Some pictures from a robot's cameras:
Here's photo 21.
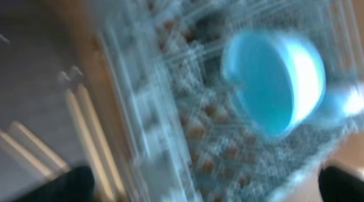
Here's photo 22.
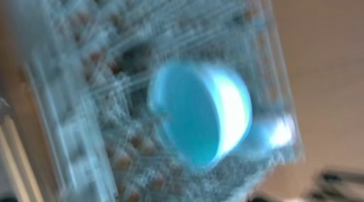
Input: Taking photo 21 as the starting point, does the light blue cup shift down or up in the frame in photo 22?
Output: down
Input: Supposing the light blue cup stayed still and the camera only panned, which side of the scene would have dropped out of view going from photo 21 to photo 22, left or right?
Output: left
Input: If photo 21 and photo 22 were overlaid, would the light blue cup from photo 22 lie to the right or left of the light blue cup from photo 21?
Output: left
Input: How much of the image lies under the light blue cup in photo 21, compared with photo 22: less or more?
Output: more
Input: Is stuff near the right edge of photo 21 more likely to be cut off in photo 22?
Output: no
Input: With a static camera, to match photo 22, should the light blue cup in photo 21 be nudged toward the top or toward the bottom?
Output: toward the bottom
